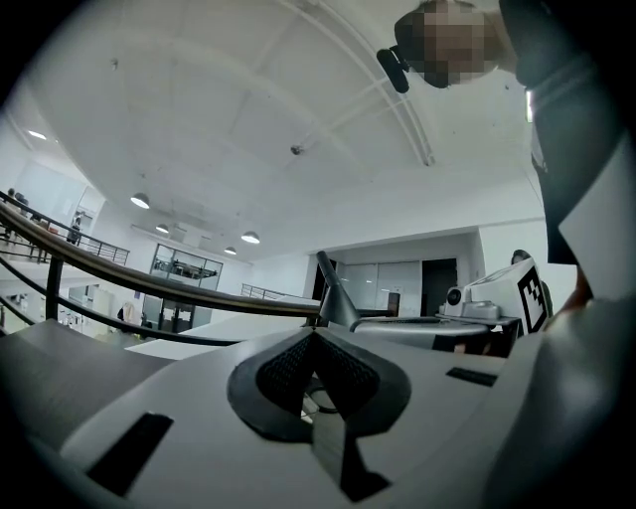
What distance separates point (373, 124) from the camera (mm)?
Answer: 1820 millimeters.
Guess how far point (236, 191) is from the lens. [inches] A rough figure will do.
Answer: 153 inches.
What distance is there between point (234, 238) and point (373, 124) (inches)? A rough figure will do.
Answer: 256 inches.
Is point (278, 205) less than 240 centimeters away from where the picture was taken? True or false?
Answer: False.
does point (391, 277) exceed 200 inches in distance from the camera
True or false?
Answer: False.
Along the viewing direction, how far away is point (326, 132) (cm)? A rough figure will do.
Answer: 207 centimeters.
